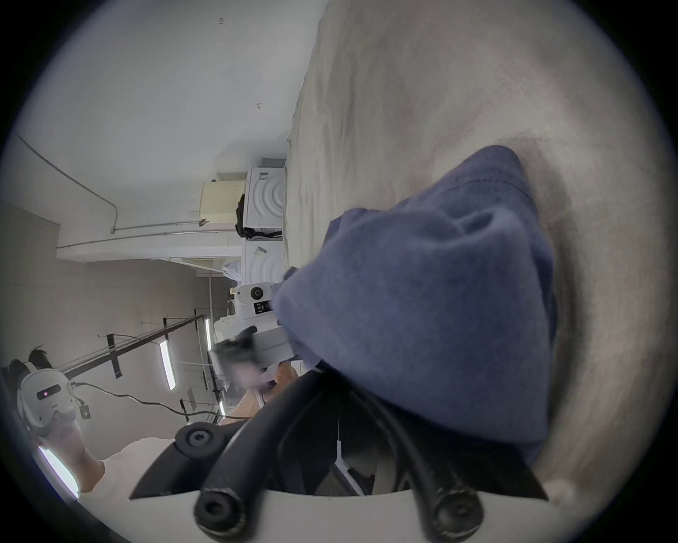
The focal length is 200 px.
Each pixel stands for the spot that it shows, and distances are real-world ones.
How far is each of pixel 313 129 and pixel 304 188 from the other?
0.128m

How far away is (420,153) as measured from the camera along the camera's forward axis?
0.256 feet

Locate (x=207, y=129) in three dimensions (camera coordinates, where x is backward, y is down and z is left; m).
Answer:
(-1.014, -1.039, 0.962)

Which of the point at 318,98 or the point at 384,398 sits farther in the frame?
the point at 318,98

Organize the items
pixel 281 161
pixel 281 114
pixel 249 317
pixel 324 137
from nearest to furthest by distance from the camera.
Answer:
pixel 249 317 → pixel 324 137 → pixel 281 114 → pixel 281 161

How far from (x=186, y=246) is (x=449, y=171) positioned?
2778mm

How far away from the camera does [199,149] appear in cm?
119.7

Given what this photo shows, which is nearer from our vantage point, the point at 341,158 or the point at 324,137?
the point at 341,158

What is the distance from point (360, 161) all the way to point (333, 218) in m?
0.085

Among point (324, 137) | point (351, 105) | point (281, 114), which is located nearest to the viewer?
point (351, 105)

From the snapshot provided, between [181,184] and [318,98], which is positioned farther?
[181,184]

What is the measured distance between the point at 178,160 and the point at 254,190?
86.0 centimetres

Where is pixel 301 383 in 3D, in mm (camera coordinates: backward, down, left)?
(-78, 49, 16)

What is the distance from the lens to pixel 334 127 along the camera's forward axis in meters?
0.191

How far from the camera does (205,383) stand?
5.163 metres

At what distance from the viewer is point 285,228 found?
1156 mm

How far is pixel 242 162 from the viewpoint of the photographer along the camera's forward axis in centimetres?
154.7

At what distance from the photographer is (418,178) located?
0.274ft

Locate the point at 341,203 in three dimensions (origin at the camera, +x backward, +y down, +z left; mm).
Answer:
(-188, -67, -3)

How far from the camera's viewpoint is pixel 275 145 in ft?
4.587

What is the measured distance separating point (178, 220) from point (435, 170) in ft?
9.475

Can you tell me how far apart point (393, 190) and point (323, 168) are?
0.584 ft

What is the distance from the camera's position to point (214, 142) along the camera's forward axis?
118.3cm
